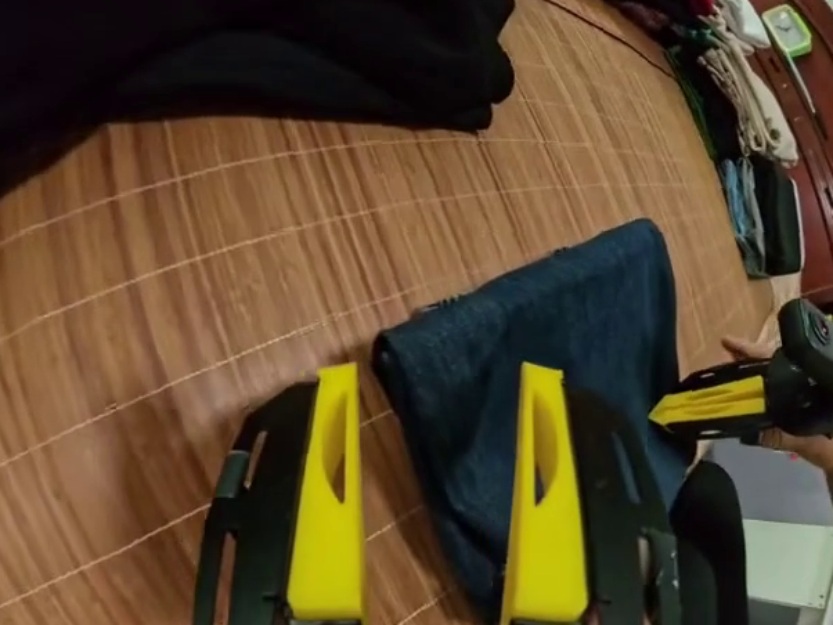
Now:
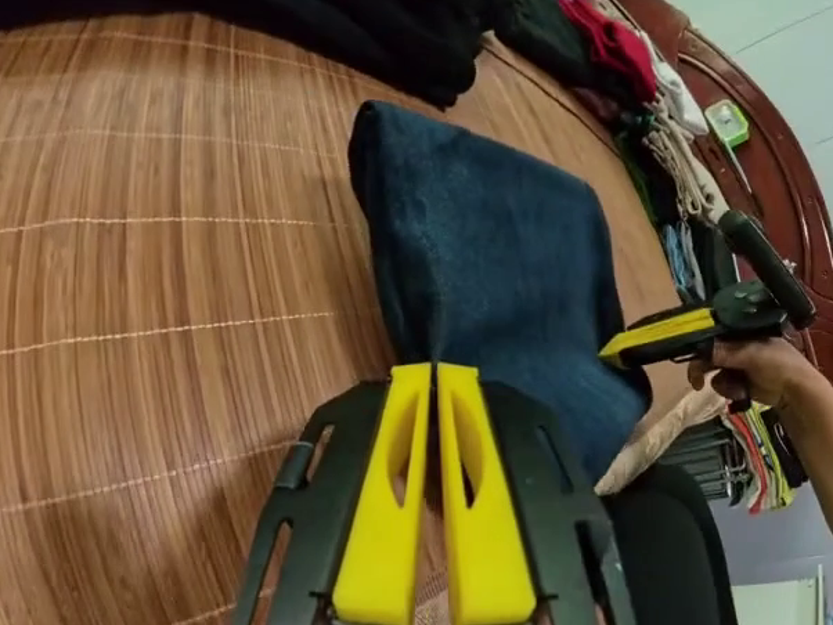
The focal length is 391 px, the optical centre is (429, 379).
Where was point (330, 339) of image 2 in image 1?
[392, 551]
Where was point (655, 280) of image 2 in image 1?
[713, 240]
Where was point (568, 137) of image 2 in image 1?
[620, 86]
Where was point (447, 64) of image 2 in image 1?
[476, 87]
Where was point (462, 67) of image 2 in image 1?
[496, 78]
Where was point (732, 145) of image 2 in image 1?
[794, 57]
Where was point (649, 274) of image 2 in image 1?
[707, 236]
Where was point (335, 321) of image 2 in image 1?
[394, 531]
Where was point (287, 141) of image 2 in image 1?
[292, 323]
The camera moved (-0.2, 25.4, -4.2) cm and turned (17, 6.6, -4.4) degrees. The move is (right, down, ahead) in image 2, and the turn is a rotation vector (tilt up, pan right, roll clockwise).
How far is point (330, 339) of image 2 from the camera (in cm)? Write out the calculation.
Match in image 1: (392, 551)
Lens distortion: too large to triangulate
Estimated depth: about 29.1 cm
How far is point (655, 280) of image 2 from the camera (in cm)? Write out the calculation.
Match in image 1: (713, 240)
Lens distortion: too large to triangulate
Estimated depth: about 99.7 cm
